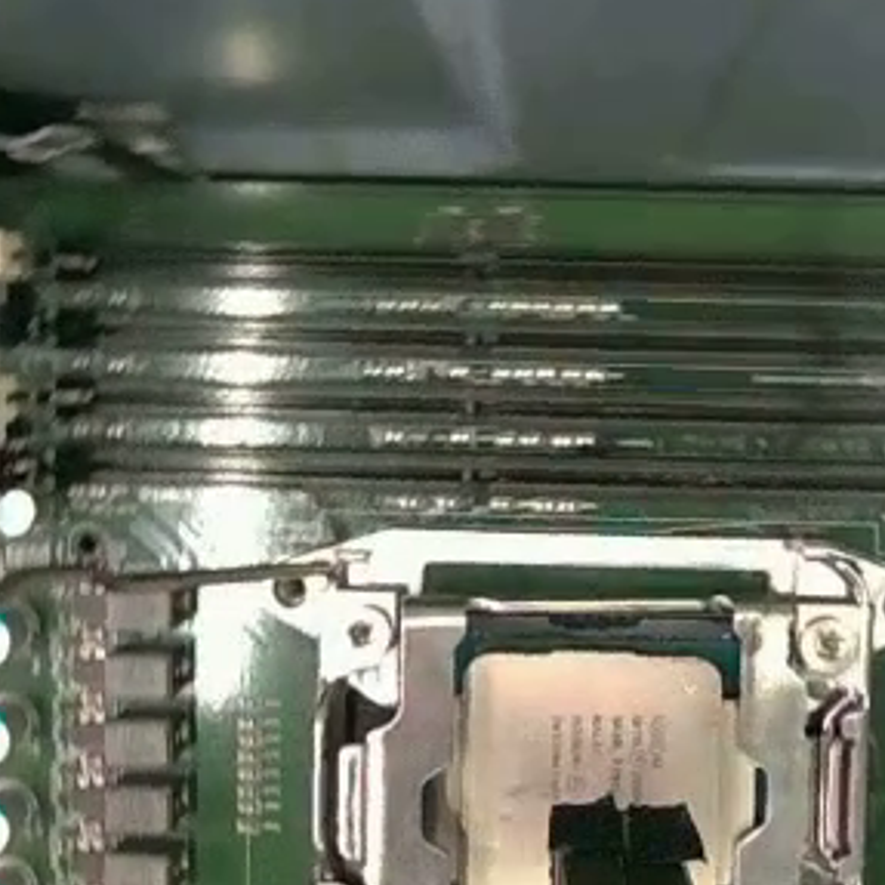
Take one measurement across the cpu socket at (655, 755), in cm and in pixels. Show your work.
Physical size: about 8.3 cm
Opposite edges: (319, 751), (868, 759)
Size in the image = sqrt((868 - 319)^2 + (759 - 751)^2) = 549 px
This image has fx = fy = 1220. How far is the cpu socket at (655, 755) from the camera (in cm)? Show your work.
Distance = focal length * physical size / size in the image = 1220 * 8.3 / 549 = 18.4 cm
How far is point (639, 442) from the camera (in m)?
0.188
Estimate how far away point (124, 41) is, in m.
0.128
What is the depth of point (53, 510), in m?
0.190
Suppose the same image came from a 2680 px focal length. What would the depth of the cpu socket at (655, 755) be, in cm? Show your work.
Distance = focal length * physical size / size in the image = 2680 * 8.3 / 549 = 40.5 cm
